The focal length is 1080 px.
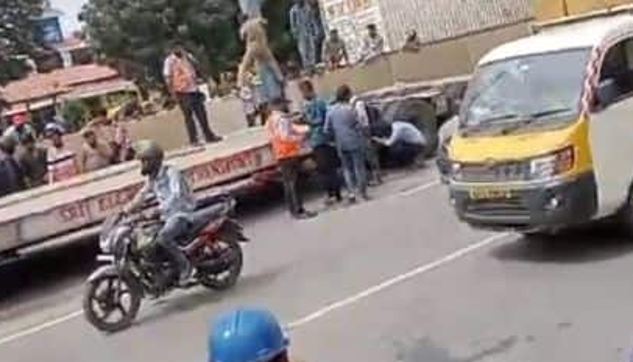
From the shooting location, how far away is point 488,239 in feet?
31.0

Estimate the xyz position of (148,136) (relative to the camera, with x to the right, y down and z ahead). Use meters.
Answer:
(-2.58, -0.68, 16.54)

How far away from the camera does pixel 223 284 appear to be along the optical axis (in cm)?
915

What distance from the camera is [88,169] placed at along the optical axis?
47.6 ft

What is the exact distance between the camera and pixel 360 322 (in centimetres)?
755

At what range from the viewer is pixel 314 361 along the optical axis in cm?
689

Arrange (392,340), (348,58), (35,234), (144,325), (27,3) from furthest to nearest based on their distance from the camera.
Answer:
(27,3) → (348,58) → (35,234) → (144,325) → (392,340)

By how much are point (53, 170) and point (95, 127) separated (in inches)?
54.5

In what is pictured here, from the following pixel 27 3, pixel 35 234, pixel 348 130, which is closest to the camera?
pixel 35 234

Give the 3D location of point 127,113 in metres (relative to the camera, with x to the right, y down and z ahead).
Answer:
(-3.73, -1.34, 21.12)

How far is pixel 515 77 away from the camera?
8.71 metres

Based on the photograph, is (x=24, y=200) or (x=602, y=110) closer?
(x=602, y=110)

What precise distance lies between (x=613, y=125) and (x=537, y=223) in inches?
37.0

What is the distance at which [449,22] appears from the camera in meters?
26.0

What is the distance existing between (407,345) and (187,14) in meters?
27.7

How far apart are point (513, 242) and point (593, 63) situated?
172 cm

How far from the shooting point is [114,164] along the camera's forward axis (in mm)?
14603

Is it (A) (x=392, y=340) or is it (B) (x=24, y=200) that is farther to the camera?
(B) (x=24, y=200)

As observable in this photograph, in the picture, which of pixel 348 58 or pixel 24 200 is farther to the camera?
pixel 348 58

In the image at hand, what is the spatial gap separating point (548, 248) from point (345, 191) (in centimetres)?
456

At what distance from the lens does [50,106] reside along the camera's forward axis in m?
39.6

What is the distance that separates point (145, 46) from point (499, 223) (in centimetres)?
2649

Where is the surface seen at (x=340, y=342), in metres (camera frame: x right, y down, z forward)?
(0.16, 1.07, 7.17)
